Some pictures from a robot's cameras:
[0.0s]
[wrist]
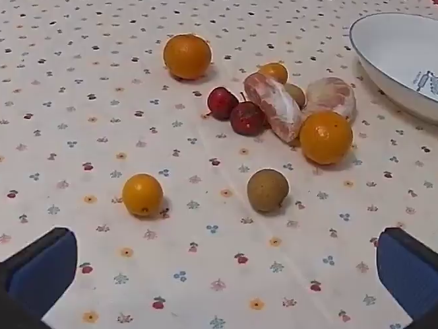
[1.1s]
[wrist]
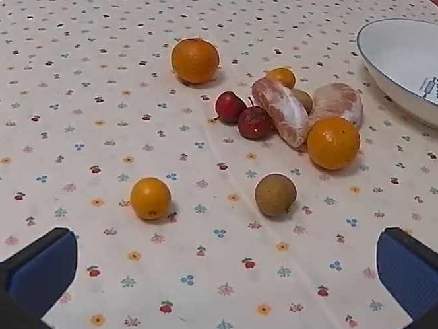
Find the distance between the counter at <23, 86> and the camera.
About 40.0 centimeters
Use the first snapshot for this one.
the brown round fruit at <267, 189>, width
About 2.7 centimeters
